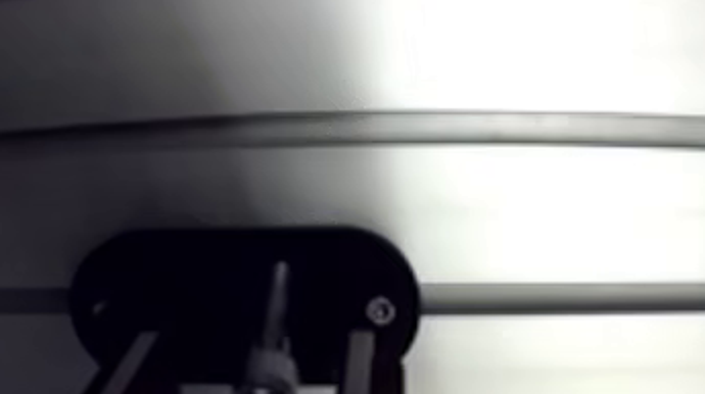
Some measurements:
[INFO] the point at [556, 262] range from camera: 22.0 cm
[INFO] camera depth of the point at [687, 299]: 22.5 cm
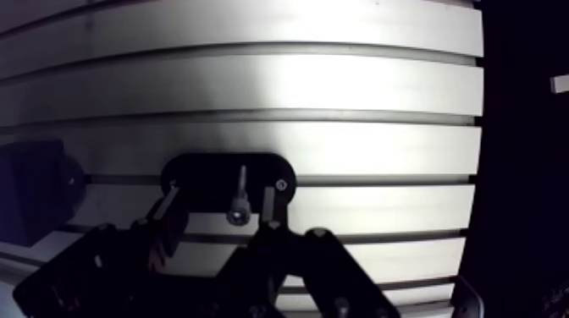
[INFO] the point at [439, 290] range from camera: 26.8 cm
[INFO] camera depth of the point at [110, 37]: 22.2 cm
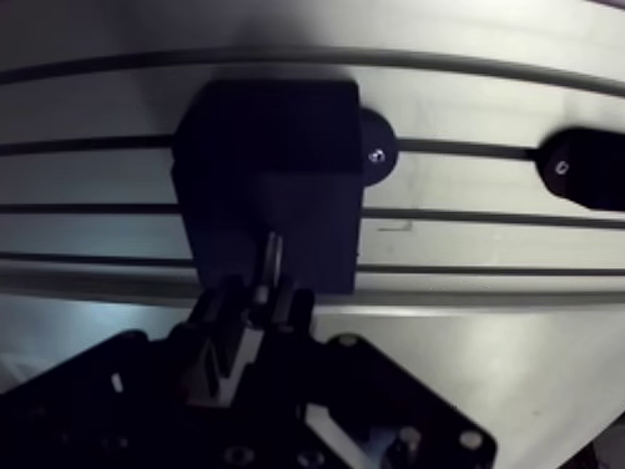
[INFO] the point at [319, 247] range from camera: 20.2 cm
[INFO] camera depth of the point at [62, 193]: 28.1 cm
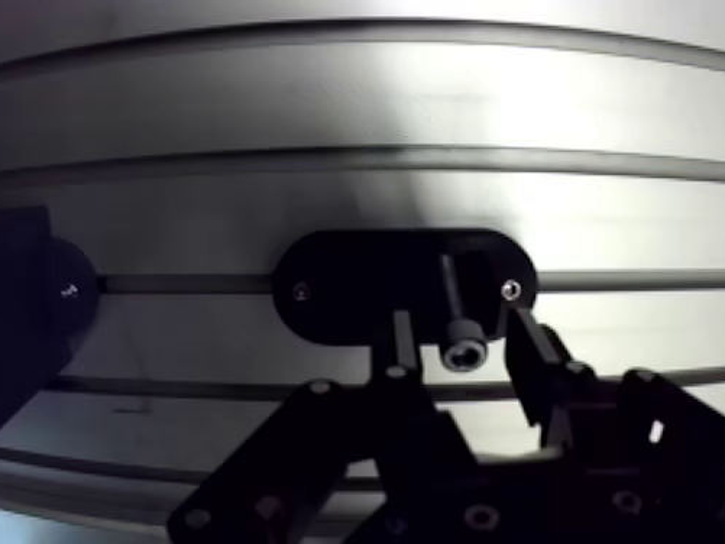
[INFO] the point at [670, 38] range from camera: 19.1 cm
[INFO] camera depth of the point at [0, 408]: 17.5 cm
